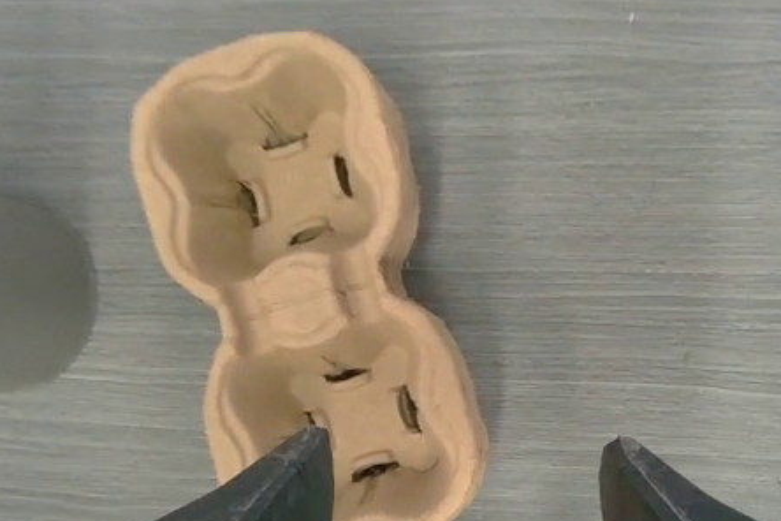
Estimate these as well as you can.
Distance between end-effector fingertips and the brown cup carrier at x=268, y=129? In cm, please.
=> It's 24.3 cm.
